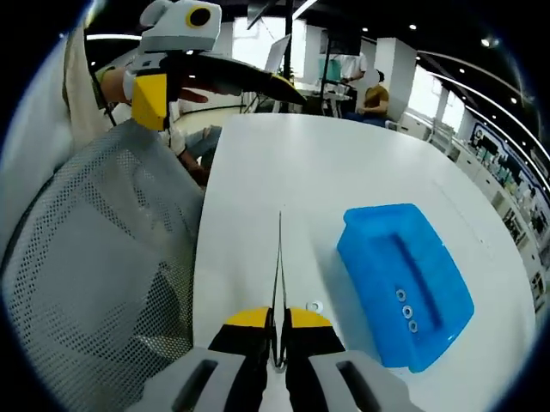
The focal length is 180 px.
* **farther from viewpoint the loose washer at pixel 314,306 vs the thin metal tweezers at pixel 278,257:** the thin metal tweezers
* **point 188,287 distance from viewpoint:** 175mm
* **camera depth of point 272,147:** 377mm
* **point 315,256 camera range:** 195mm
* **point 426,189 depth value:** 331mm
* **closest to lens, point 259,247 or point 252,298:** point 252,298
* **point 243,252 distance to camera:** 192mm
